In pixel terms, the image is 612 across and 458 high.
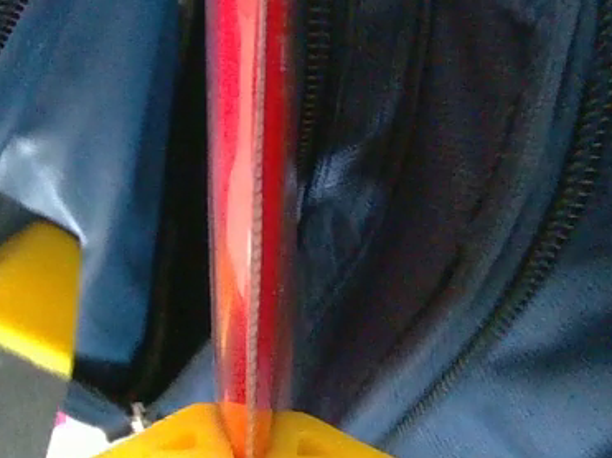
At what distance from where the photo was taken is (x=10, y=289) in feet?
0.540

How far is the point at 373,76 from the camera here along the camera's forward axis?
17.3 centimetres

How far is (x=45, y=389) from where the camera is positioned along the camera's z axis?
0.169 m

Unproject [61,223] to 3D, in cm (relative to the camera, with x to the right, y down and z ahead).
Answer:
(-7.0, -0.2, 18.1)

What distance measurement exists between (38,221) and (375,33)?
4.20 inches

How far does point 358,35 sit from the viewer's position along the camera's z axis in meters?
0.167

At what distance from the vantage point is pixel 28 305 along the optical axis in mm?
167

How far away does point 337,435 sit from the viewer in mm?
83

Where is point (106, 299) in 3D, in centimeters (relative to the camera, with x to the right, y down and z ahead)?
(-5.9, 2.1, 18.9)

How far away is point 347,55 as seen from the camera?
168 mm

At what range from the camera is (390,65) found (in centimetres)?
17.2

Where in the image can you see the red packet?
(246,124)

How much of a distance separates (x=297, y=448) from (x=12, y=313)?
112 millimetres
